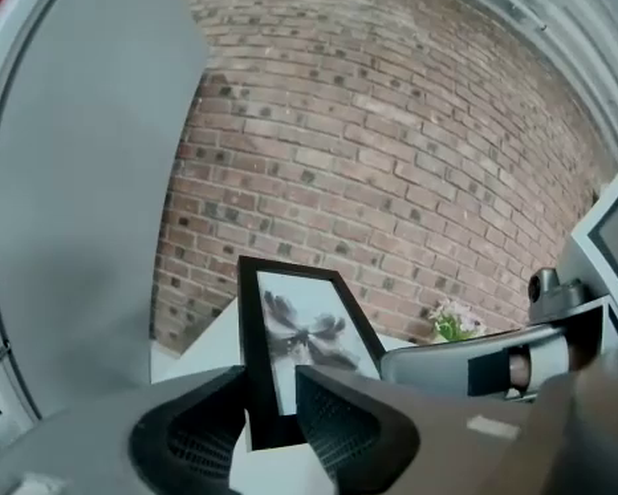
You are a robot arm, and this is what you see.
The camera's distance to the point at (452,291) comes out to 664 mm.
The point at (186,317) is at a depth of 632 mm.
The point at (222,278) is at a depth of 623 mm.
